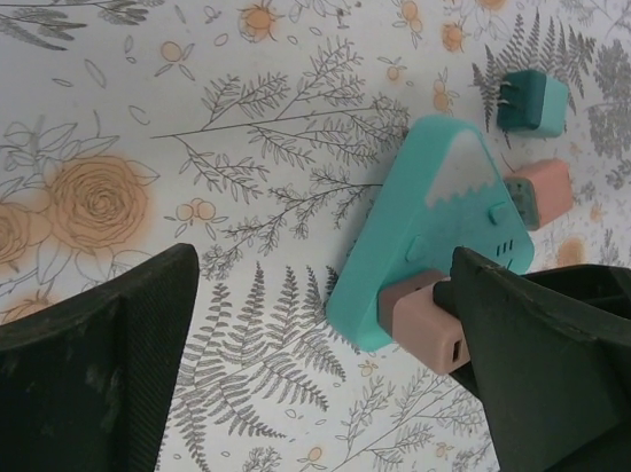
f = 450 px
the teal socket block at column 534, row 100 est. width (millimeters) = 50
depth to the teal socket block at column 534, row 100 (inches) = 12
